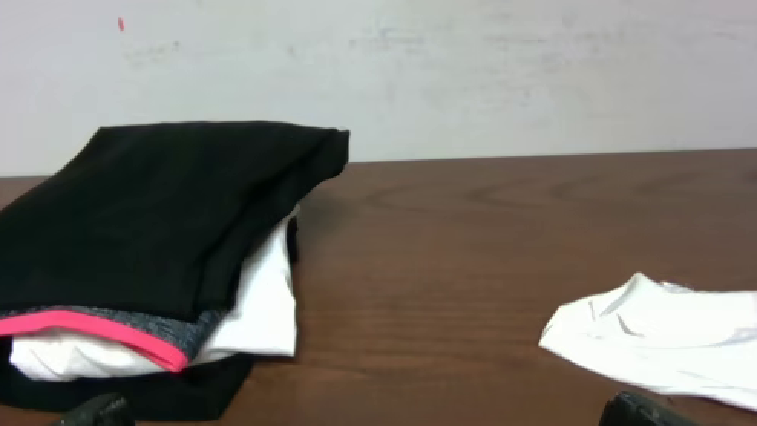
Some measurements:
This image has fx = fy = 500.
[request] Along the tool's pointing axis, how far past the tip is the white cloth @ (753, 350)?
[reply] Approx. 0.182 meters
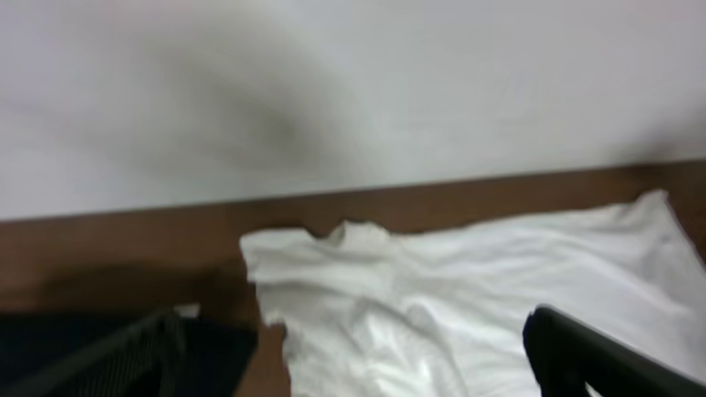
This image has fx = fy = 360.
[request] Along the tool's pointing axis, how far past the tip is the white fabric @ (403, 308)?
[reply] Approx. 0.263 meters
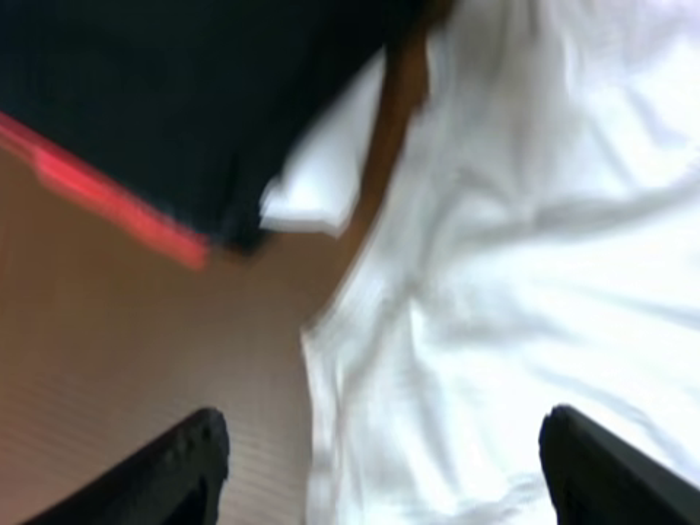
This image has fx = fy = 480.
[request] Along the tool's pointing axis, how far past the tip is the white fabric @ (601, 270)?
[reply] Approx. 0.186 meters
